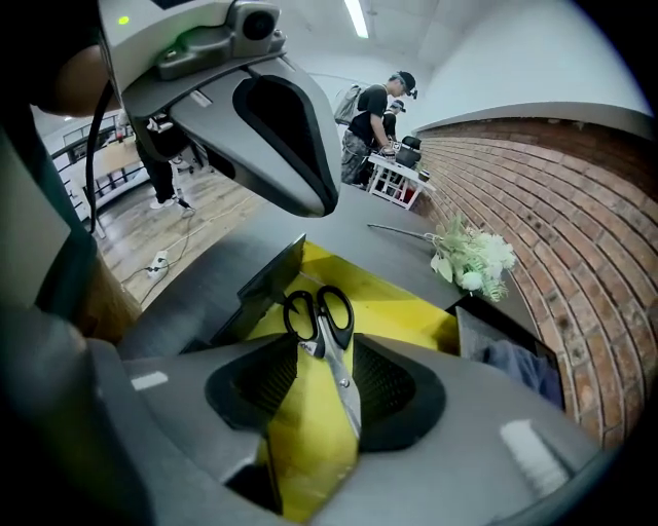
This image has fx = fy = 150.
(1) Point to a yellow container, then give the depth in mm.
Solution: x=412, y=299, 136 mm
